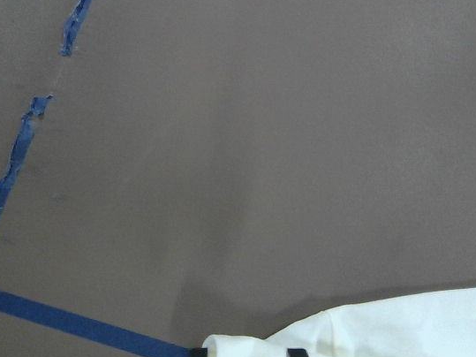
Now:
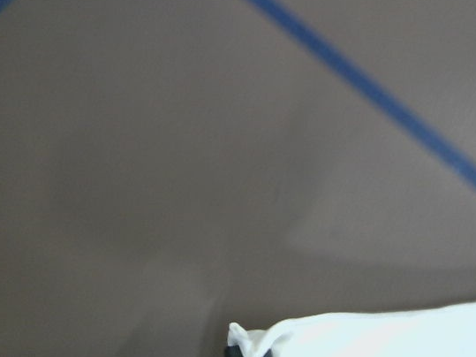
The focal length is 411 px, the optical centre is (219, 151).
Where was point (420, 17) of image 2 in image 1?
[294, 285]
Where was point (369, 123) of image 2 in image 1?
out of view
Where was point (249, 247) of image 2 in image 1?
out of view
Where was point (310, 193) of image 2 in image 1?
out of view
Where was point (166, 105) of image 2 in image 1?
out of view
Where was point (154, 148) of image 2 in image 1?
out of view
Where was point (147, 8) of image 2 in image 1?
out of view
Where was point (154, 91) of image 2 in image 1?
out of view
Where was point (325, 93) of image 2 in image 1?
out of view
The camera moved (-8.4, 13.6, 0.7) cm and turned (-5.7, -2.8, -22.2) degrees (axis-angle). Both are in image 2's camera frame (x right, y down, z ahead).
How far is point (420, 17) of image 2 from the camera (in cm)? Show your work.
In image 1: (294, 285)
Lens distortion: small
Corrected for the turn = (294, 285) rotated by (5.7, 2.8, 22.2) degrees = (264, 264)
Parallax in y = 264 − 17 = 247 px
Pixels from centre = 264 − 151 = 113 px
Depth = (focal length × move down − pixels from centre × move ahead) ÷ parallax = (411 × 13.6 − 113 × 0.7) ÷ 247 = (5589.6 − 79.1) ÷ 247 = 5510.5 ÷ 247 = 22.3 cm
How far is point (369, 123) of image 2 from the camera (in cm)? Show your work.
In image 1: out of view, so can't triangulate
Estimated depth ≈ 21.1 cm
